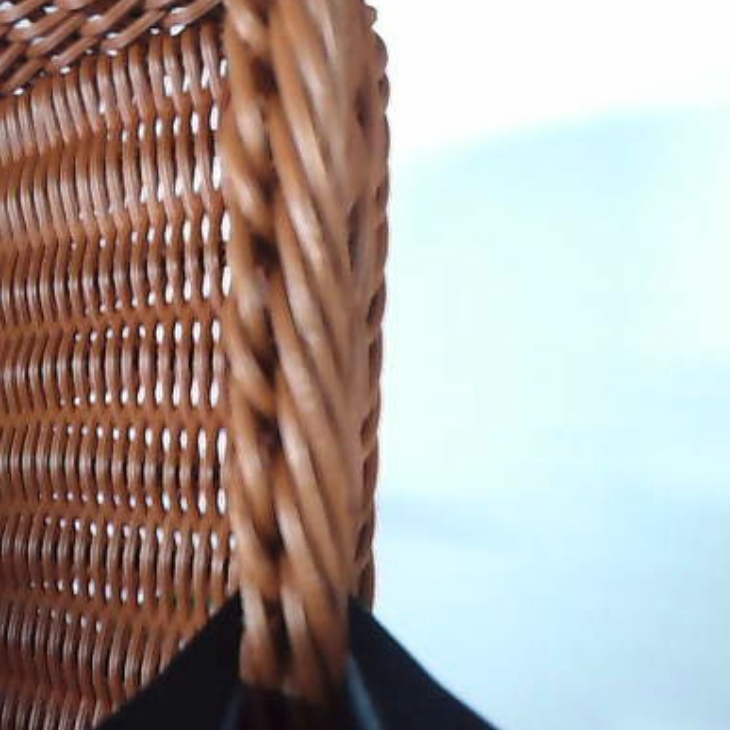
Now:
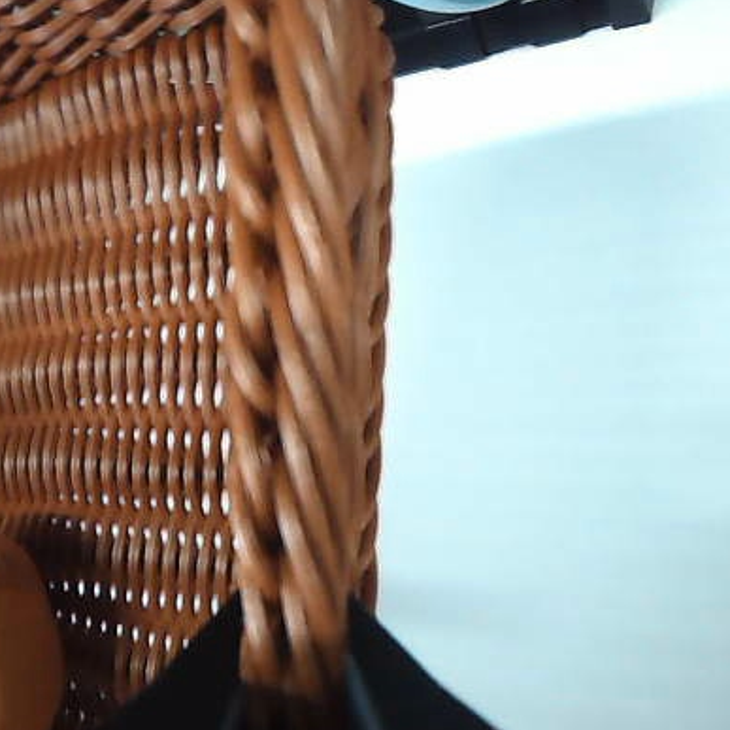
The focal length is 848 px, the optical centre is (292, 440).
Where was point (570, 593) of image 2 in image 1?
[722, 489]
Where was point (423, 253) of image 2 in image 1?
[577, 103]
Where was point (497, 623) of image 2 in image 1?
[631, 513]
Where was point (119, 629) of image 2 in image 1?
moved
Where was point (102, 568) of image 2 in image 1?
moved
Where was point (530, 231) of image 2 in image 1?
[712, 87]
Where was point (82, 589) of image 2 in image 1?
moved
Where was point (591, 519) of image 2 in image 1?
out of view
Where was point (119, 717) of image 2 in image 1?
on the gripper
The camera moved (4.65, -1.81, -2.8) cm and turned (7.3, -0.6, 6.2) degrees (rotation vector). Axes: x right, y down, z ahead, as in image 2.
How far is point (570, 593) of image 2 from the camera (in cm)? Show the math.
Match in image 1: (722, 489)
Lens distortion: small
Corrected for the turn = (722, 489) rotated by (-7.3, 0.6, -6.2) degrees = (747, 551)
Shift in x = 747 - 570 = 177 px
Pixels from centre = 747 - 292 = 455 px
Depth = (focal length * move right - pixels from centre * move ahead) / shift = (848 * 4.65 - 455 * (-2.8)) / 177 = (3943.2 - (-1274)) / 177 = 5217.2 / 177 = 29.5 cm
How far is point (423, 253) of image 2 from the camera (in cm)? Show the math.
Match in image 1: (577, 103)
Lens distortion: small
Corrected for the turn = (577, 103) rotated by (-7.3, 0.6, -6.2) degrees = (544, 194)
Shift in x = 544 - 423 = 121 px
Pixels from centre = 544 - 292 = 252 px
Depth = (focal length * move right - pixels from centre * move ahead) / shift = (848 * 4.65 - 252 * (-2.8)) / 121 = (3943.2 - (-705.6)) / 121 = 4648.8 / 121 = 38.4 cm
